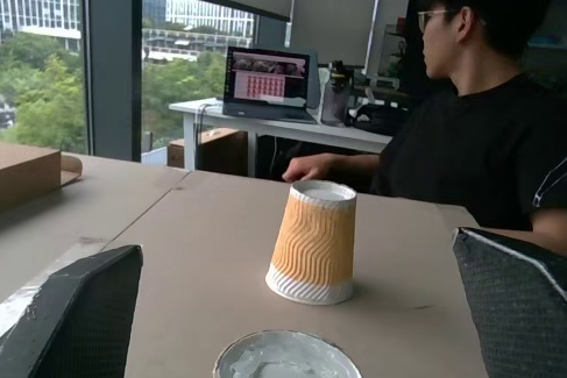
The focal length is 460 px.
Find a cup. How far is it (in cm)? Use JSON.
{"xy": [311, 268], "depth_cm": 35.7}
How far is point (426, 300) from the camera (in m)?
0.388
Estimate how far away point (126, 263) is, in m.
0.095
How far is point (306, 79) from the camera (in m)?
1.620
